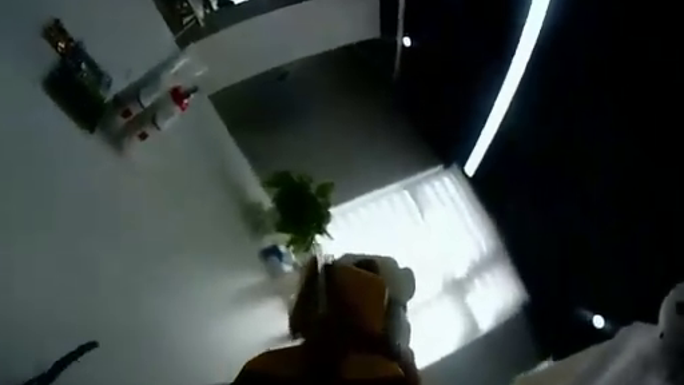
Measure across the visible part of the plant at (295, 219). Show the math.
Real size ≈ 35.4 cm
Edges: (293, 251), (300, 174)
Size in pixels = √((300 - 293)² + (251 - 174)²) = 77 px
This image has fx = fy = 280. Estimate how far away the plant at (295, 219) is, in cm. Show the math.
Distance = focal length · real size / size in pixels = 280 · 35.4 / 77 = 128.7 cm
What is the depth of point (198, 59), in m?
0.344
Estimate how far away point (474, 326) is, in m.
2.223
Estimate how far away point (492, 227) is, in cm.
256.0
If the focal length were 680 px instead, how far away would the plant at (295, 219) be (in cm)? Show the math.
Distance = focal length · real size / size in pixels = 680 · 35.4 / 77 = 312.6 cm
